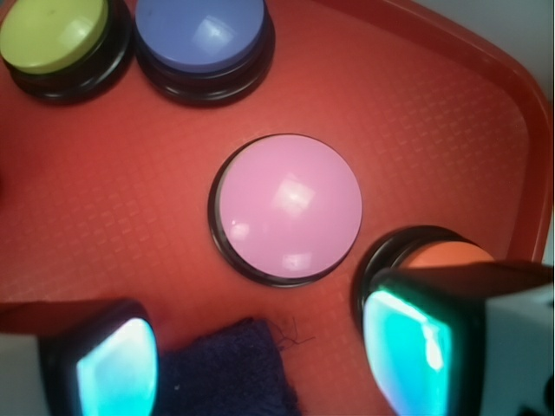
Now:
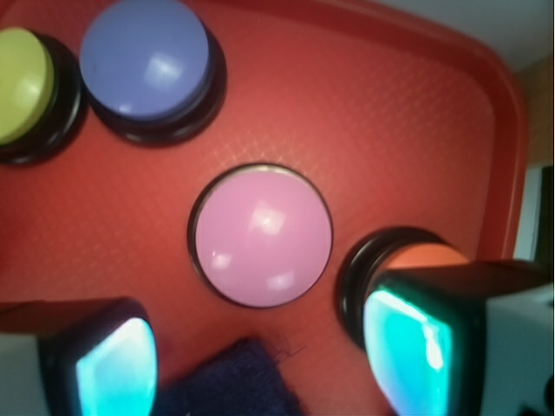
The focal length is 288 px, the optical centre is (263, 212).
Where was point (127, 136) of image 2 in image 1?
[165, 88]
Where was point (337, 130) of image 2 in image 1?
[375, 120]
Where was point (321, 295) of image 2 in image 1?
[337, 286]
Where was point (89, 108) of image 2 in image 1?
[133, 59]
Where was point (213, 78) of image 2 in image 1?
[263, 45]
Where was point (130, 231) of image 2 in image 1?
[150, 186]
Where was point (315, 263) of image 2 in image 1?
[340, 241]
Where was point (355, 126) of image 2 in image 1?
[393, 120]
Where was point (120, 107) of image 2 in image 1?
[167, 54]
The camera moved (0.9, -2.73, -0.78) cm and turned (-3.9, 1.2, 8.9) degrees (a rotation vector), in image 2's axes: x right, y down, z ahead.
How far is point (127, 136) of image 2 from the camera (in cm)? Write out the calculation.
Same point in image 1: (165, 88)
Lens distortion: small
Without the rotation = (165, 88) rotated by (3.9, -1.2, -8.9) degrees = (135, 81)
Parallax in y = 81 - 136 = -55 px
Pixels from centre = 81 - 212 = -131 px
Depth = (focal length * move down - pixels from centre * move ahead) / parallax = (288 * (-2.73) - (-131) * (-0.78)) / (-55) = (-786.24 - 102.18) / (-55) = -888.42 / (-55) = 16.2 cm
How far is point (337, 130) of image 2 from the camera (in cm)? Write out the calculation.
Same point in image 1: (375, 120)
Lens distortion: small
Without the rotation = (375, 120) rotated by (3.9, -1.2, -8.9) degrees = (354, 82)
Parallax in y = 82 - 130 = -48 px
Pixels from centre = 82 - 212 = -130 px
Depth = (focal length * move down - pixels from centre * move ahead) / parallax = (288 * (-2.73) - (-130) * (-0.78)) / (-48) = (-786.24 - 101.4) / (-48) = -887.64 / (-48) = 18.5 cm
